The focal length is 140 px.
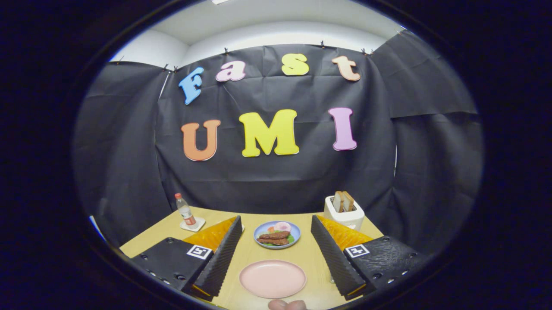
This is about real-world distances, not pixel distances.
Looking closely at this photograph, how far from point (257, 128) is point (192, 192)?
0.701m

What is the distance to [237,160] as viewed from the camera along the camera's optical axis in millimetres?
829

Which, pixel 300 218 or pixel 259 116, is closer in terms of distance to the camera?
pixel 300 218

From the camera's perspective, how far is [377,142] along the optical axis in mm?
741

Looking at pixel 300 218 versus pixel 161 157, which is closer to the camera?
pixel 300 218

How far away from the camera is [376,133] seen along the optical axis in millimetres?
737

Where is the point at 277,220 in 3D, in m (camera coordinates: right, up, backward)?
(-0.010, -0.369, -0.649)

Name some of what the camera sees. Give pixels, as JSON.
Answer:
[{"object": "pink plate", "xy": [272, 278]}]

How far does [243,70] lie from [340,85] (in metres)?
0.683

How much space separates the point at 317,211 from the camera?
0.841 metres

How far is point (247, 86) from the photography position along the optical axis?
790 millimetres

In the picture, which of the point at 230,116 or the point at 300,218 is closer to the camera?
the point at 300,218

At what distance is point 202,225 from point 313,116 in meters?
0.945

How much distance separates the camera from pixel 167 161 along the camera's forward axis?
30.88 inches

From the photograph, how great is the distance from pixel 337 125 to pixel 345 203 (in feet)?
1.771

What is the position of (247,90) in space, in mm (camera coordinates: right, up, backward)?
(-213, 508, -793)

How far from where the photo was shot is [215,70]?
777mm

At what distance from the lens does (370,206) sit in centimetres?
80.1
